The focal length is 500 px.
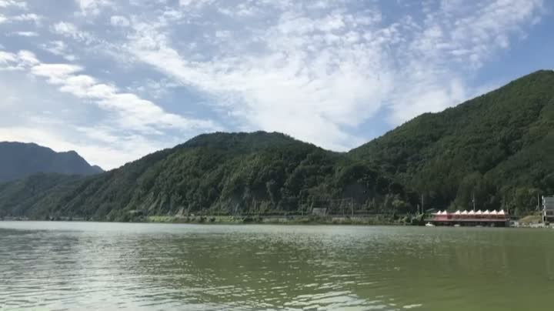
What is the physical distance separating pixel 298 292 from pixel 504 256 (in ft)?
73.5

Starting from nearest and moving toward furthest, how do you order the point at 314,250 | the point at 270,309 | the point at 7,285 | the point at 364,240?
the point at 270,309 → the point at 7,285 → the point at 314,250 → the point at 364,240

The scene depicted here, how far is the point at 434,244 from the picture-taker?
5062cm

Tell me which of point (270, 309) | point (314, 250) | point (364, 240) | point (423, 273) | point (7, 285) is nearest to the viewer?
point (270, 309)

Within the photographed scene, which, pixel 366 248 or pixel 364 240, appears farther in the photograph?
pixel 364 240

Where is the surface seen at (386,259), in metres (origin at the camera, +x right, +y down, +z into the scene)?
(7.21, 6.80, 33.06)

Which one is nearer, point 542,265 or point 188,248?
point 542,265

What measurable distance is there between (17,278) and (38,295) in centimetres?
574

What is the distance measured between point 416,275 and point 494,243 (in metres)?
33.1

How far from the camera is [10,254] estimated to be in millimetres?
36969

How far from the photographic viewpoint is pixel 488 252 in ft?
132

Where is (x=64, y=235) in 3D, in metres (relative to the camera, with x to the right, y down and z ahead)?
(-30.66, 11.59, 72.50)

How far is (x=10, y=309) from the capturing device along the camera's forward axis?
16203mm

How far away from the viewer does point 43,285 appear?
838 inches

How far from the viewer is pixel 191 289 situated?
19875 millimetres

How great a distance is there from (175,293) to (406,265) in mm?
15056

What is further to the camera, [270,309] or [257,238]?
[257,238]

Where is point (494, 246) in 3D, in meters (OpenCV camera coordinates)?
(20.44, 8.58, 47.31)

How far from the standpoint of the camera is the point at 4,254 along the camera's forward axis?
36969 mm

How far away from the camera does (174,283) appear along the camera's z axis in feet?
71.4

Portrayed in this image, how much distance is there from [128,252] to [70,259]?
627 cm

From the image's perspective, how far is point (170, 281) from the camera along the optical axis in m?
22.5

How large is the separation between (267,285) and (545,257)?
2377 centimetres
